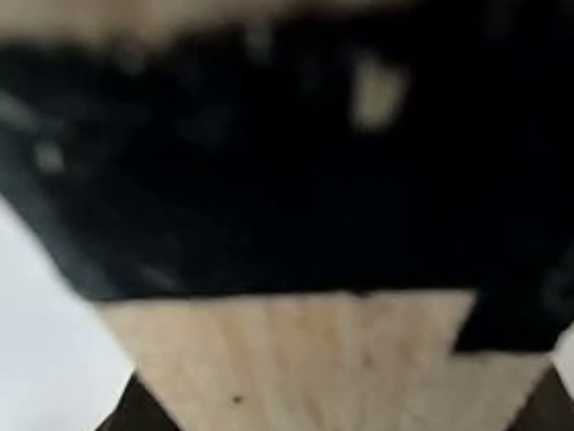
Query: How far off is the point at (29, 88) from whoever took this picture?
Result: about 3.1 cm
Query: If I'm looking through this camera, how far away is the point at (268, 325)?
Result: about 4.4 cm
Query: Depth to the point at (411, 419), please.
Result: about 5.3 cm
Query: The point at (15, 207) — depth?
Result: about 3.6 cm
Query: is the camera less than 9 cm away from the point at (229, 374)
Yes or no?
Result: yes
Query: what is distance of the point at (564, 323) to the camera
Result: about 4.2 cm
